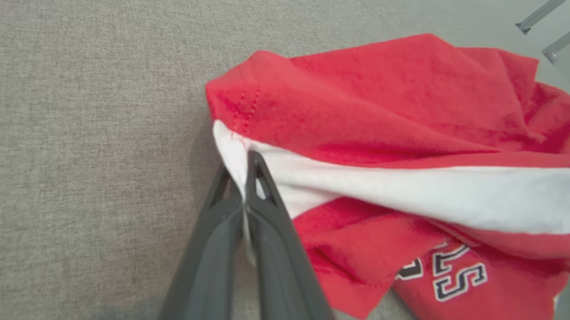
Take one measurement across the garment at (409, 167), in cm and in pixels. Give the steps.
Physical size: about 14.3 cm
Opposite edges: (409, 37), (409, 306)
Size in the image = 306 - 37 = 269 px
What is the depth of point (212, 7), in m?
0.203
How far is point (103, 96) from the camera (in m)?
0.139
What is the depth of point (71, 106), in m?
0.131
